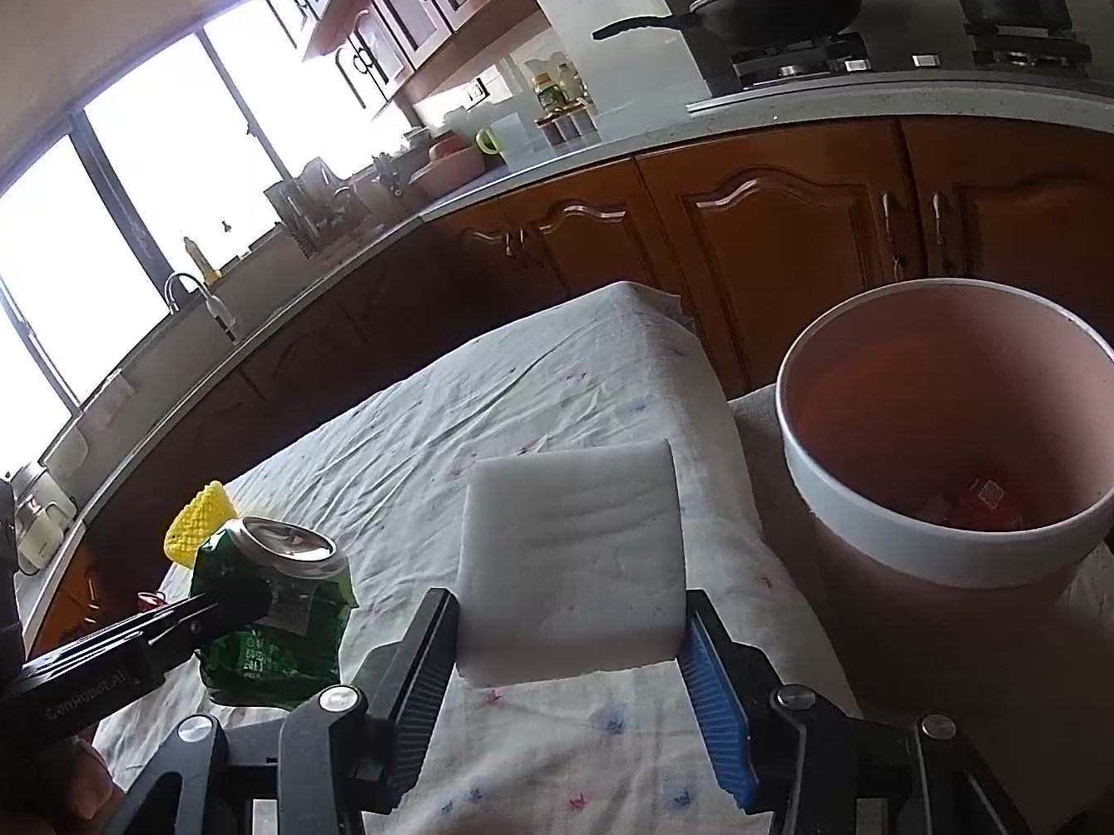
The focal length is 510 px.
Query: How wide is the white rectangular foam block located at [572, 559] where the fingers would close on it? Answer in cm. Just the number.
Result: 5.4
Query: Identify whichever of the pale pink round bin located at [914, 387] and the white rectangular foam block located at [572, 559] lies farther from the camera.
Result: pale pink round bin
